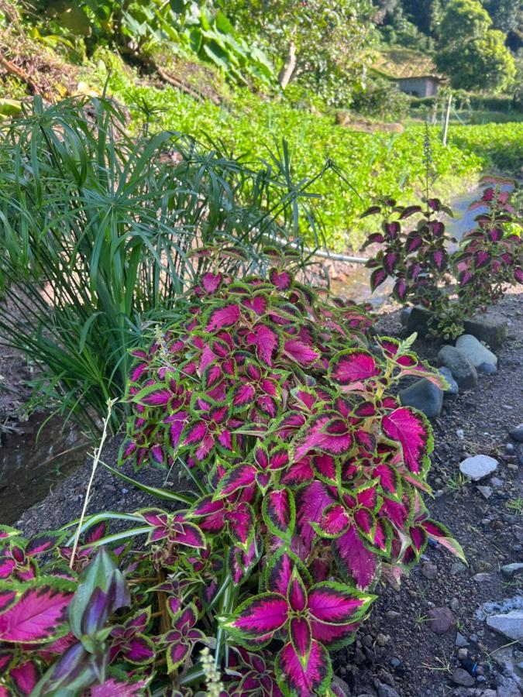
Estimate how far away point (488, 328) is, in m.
2.221
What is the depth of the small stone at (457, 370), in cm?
193.6
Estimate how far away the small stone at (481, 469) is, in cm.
151.1
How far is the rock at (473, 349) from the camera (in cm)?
209.4
